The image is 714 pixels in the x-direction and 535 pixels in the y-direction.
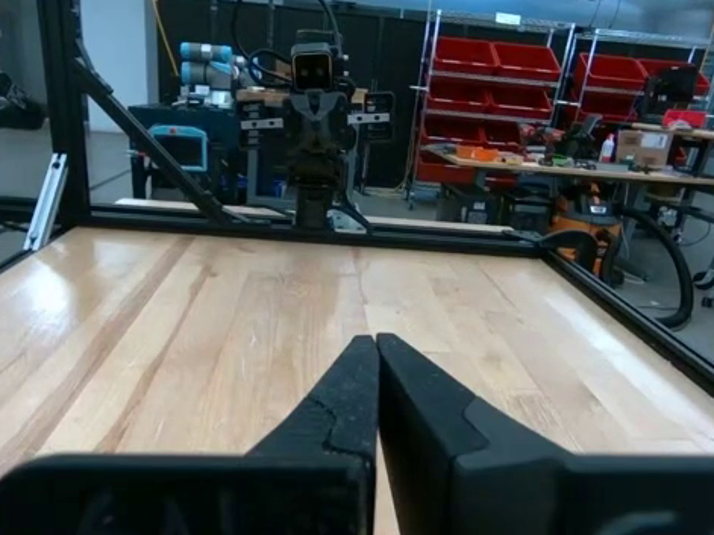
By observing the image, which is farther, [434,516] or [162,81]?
[162,81]

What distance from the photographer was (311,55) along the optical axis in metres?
0.56

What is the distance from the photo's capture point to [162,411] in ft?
1.15

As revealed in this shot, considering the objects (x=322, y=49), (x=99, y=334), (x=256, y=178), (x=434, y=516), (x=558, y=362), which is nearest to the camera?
(x=434, y=516)

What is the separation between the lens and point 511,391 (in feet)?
1.41

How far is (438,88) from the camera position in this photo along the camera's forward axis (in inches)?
155.45

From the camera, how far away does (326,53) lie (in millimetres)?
555

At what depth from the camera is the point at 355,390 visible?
0.08 m

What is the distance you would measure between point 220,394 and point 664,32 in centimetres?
538.0

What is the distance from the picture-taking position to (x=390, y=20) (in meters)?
4.08

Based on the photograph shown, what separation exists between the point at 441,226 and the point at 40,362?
25.41 inches

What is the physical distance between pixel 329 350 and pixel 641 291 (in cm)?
324.0

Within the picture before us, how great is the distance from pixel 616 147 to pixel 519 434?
3838 millimetres

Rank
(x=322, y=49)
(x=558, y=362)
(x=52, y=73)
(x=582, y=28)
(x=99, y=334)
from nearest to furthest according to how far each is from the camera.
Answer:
(x=99, y=334) < (x=558, y=362) < (x=322, y=49) < (x=52, y=73) < (x=582, y=28)

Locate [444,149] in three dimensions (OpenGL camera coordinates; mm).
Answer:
(588, 802, -3375)

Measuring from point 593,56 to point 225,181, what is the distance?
3159 mm

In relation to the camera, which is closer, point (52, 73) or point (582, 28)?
point (52, 73)

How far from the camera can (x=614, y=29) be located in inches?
173.71

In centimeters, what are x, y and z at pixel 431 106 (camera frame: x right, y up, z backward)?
(56.4, 124.0, -382.8)

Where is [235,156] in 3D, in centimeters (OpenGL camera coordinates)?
(-70.1, 63.5, -277.5)

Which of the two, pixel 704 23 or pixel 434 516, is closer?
pixel 434 516

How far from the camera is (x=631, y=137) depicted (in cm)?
337.0

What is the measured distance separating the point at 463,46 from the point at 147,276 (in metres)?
3.92
